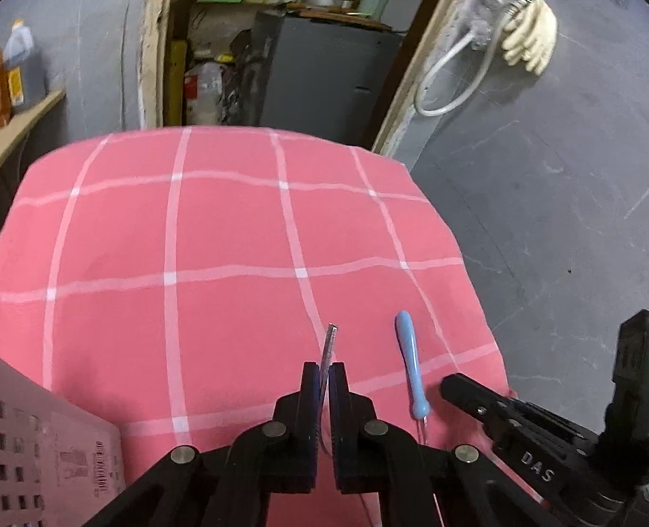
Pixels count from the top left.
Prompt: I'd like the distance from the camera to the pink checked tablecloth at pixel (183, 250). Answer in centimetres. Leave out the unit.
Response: 20.8

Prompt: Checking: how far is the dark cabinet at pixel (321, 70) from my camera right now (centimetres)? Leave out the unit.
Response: 94.6

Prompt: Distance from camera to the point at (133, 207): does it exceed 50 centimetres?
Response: no

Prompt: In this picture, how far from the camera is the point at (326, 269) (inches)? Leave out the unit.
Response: 9.8

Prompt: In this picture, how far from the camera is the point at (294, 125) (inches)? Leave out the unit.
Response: 44.6

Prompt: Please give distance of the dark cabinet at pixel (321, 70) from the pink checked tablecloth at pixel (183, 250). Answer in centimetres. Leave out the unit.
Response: 104.5

